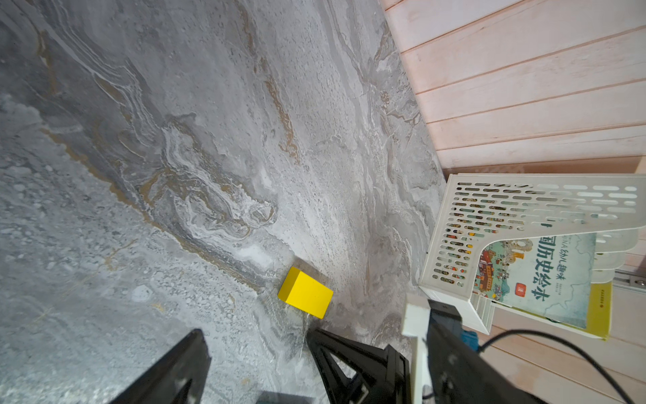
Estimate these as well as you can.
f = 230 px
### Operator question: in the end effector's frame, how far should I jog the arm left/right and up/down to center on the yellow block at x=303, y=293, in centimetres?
1.3 centimetres to the left; 8.3 centimetres down

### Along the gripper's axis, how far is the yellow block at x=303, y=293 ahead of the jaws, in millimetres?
99 millimetres

